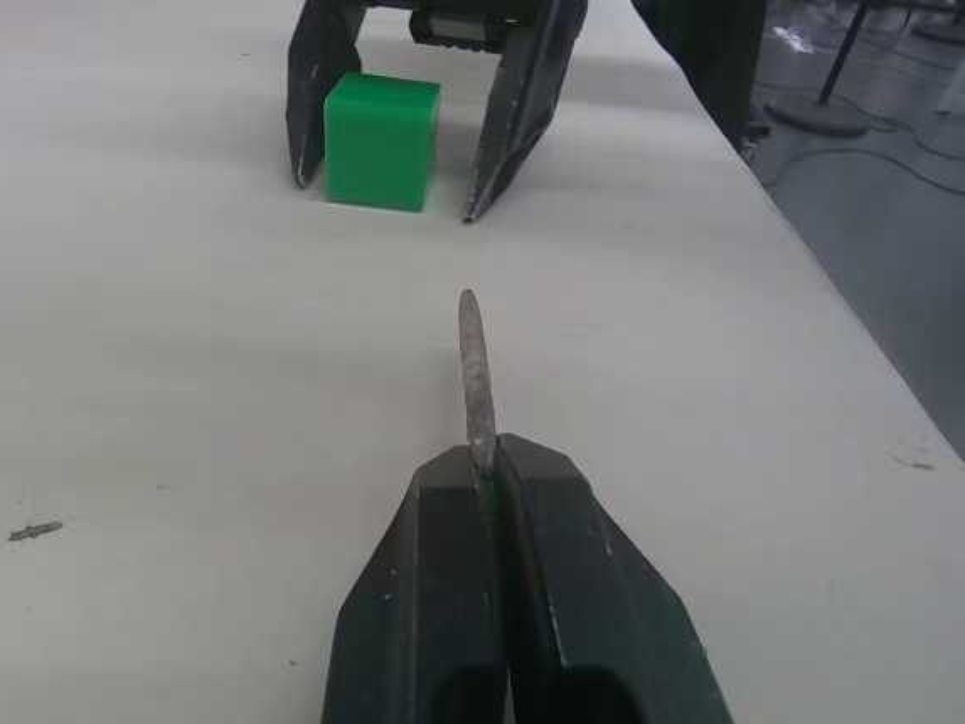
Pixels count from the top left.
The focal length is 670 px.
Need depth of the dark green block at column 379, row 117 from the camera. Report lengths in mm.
175 mm
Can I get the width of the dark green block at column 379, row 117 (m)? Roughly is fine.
0.03 m
